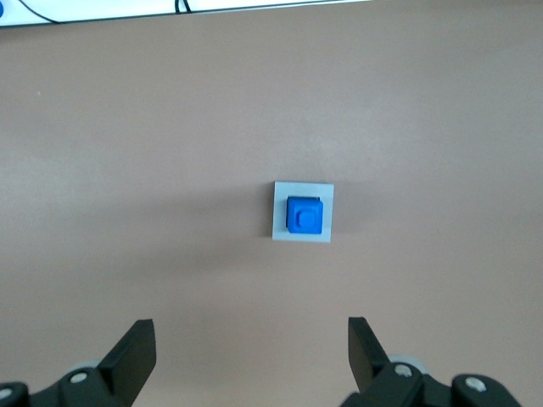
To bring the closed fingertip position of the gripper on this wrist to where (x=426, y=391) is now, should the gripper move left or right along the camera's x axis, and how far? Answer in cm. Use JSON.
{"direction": "right", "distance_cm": 5.2}

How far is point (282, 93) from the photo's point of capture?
56.3 centimetres

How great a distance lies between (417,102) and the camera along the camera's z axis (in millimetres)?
564

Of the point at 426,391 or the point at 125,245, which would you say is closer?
the point at 426,391

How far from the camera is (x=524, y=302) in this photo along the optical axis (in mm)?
597

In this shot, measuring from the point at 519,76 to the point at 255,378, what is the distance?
0.72 meters

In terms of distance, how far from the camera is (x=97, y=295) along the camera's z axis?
1.957ft

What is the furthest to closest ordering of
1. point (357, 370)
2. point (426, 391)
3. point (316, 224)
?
1. point (316, 224)
2. point (357, 370)
3. point (426, 391)

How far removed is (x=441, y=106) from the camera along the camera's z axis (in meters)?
0.56

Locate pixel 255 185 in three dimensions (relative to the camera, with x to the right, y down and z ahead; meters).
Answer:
(-0.034, -0.033, 0.578)

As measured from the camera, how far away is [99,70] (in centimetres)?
55.9

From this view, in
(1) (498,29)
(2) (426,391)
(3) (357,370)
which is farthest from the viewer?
(1) (498,29)

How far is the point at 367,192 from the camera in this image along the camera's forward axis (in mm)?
579

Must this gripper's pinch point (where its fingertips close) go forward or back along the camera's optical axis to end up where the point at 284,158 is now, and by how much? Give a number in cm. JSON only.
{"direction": "forward", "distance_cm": 41.8}

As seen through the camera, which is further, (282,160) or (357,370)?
(282,160)

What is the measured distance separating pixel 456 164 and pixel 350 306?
31.8cm

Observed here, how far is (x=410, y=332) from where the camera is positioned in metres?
0.60

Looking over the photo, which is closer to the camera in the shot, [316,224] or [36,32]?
[316,224]

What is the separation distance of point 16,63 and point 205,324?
56.5 centimetres

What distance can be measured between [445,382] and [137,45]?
829 mm

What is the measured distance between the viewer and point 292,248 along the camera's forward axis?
58.8 centimetres

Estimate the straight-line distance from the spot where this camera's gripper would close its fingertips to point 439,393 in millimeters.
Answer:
84

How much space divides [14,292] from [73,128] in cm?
32.2

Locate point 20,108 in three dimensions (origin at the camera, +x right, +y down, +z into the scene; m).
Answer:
(-0.445, -0.168, 0.566)

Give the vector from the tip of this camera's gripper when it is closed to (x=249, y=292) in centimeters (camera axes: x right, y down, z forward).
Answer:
(-3.7, 10.9, 44.1)

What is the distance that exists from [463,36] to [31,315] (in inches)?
36.17

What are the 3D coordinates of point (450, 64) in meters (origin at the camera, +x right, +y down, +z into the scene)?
(0.302, -0.241, 0.557)
